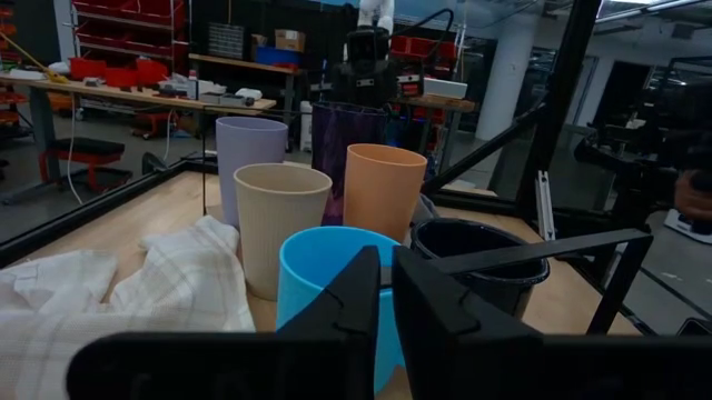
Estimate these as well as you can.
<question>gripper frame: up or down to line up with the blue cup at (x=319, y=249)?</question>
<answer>Down.</answer>
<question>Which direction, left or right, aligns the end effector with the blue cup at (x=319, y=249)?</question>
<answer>Left.</answer>
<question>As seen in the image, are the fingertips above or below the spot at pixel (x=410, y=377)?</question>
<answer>Above.</answer>
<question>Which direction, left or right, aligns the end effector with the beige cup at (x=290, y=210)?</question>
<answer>Left.</answer>
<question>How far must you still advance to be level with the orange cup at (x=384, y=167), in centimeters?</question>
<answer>20.8 centimeters.</answer>
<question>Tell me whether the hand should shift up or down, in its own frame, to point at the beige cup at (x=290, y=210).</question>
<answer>Down.</answer>
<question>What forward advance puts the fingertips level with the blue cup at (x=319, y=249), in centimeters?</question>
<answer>13.8 centimeters.</answer>
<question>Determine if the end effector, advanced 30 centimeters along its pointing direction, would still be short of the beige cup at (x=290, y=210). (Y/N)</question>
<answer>N.</answer>
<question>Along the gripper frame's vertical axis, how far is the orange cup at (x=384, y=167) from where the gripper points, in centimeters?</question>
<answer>Down by 2.2 centimeters.</answer>
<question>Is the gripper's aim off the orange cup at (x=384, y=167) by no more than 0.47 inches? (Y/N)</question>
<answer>N.</answer>
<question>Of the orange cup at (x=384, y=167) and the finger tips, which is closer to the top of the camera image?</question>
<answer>The orange cup at (x=384, y=167).</answer>
